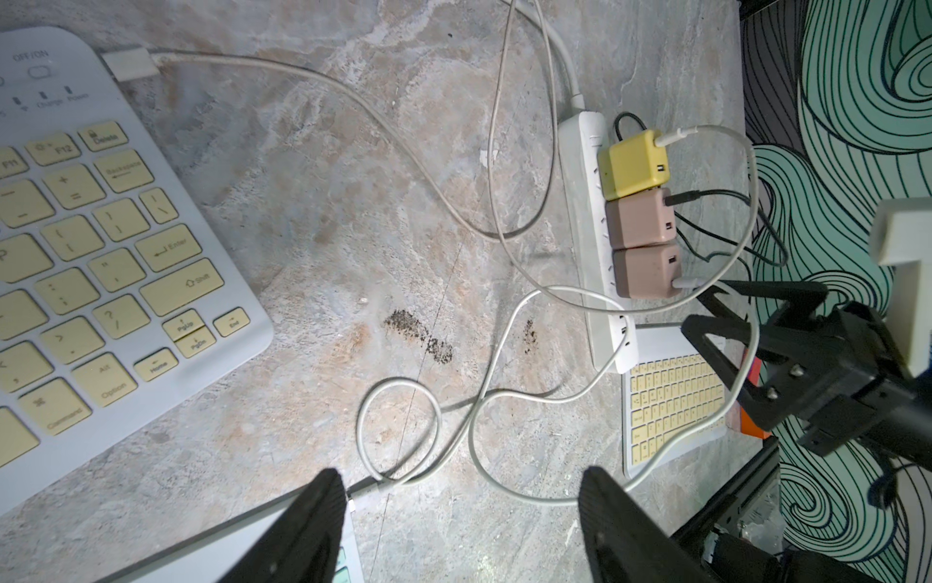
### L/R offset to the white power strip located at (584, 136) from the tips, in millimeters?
It's 110 millimeters right.

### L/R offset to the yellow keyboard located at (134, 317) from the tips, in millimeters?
It's 151 millimeters left.

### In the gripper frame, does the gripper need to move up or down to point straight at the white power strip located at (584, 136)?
To aim directly at the white power strip located at (584, 136), the end effector must shift, in its own frame, up.

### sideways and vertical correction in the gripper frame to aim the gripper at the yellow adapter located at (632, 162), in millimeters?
The sideways and vertical offset from the gripper's axis to the yellow adapter located at (632, 162) is 146 millimeters right and 58 millimeters up.

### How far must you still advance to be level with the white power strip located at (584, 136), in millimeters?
The white power strip located at (584, 136) is 253 millimeters ahead.

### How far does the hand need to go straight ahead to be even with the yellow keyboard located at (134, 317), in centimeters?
About 6.9 centimeters.

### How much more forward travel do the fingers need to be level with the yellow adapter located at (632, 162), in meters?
0.230 meters in the pointing direction.

